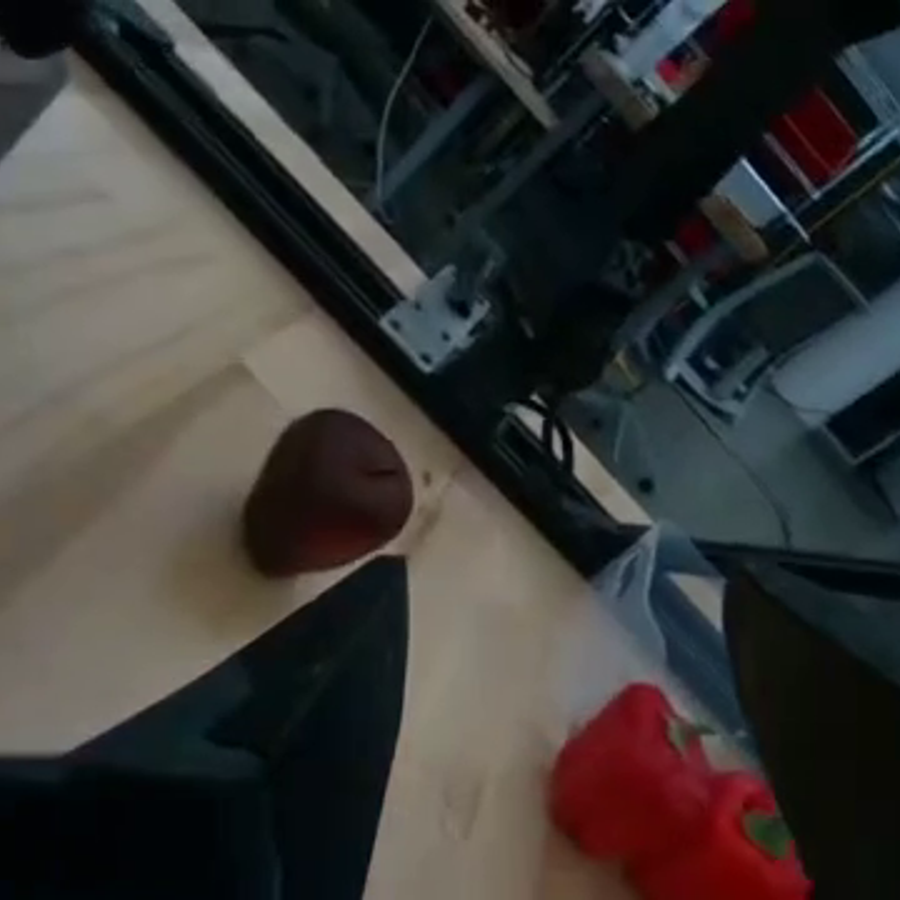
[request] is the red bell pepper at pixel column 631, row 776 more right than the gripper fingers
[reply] Yes.
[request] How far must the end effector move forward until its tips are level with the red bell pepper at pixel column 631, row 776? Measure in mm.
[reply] 211 mm.
